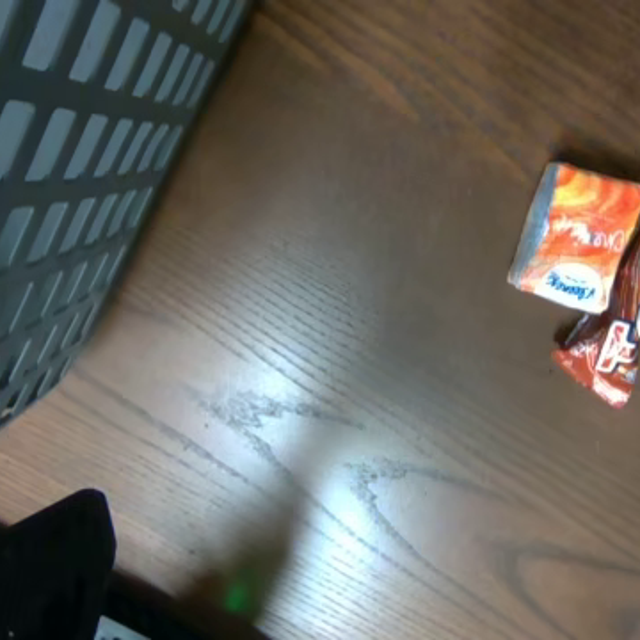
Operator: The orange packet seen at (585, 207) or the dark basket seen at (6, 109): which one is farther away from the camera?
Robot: The orange packet is further.
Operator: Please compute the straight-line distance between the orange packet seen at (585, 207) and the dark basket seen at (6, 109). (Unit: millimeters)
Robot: Roughly 260 millimeters in a straight line.
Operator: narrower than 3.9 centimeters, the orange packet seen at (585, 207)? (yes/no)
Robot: No
